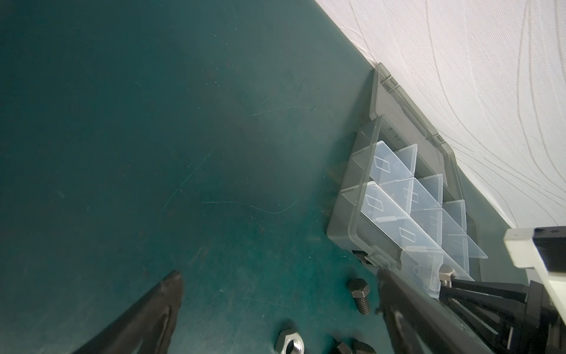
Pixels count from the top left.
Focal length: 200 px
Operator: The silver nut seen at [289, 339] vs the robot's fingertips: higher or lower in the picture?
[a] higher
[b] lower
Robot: [b] lower
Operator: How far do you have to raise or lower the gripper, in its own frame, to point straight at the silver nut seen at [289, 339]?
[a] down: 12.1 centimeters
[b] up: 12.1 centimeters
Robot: [a] down: 12.1 centimeters
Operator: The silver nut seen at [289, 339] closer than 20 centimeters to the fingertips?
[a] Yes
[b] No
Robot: [a] Yes
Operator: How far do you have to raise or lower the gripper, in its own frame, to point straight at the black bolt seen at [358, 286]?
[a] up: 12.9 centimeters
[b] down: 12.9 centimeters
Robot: [b] down: 12.9 centimeters
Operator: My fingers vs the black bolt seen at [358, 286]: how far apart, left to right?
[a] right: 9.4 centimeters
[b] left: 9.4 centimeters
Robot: [a] right: 9.4 centimeters
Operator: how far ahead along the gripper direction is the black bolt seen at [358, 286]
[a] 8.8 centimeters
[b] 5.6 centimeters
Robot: [a] 8.8 centimeters
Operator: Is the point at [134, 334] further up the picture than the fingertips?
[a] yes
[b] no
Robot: [b] no
